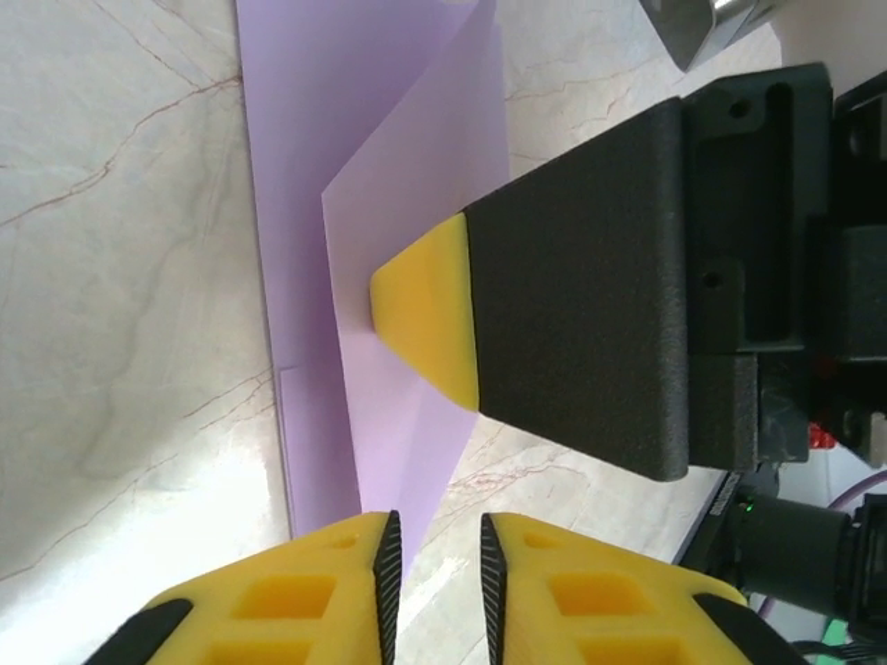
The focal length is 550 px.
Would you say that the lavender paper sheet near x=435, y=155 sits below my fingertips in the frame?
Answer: No.
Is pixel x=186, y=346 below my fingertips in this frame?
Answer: No.
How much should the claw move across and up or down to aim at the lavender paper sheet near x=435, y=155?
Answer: 0.0 in to the left and 1.9 in up.
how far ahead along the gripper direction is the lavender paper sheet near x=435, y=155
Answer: 4.1 in or so.
